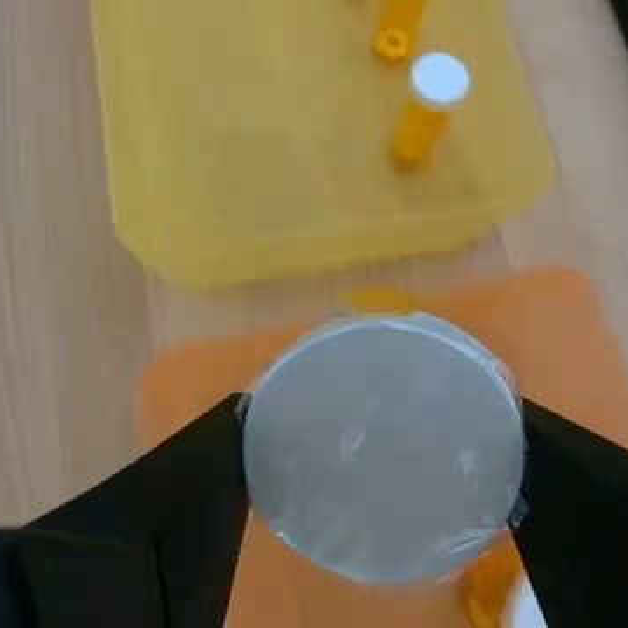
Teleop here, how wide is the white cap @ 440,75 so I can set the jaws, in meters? approx. 0.027 m
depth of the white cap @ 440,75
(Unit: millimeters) approx. 252 mm
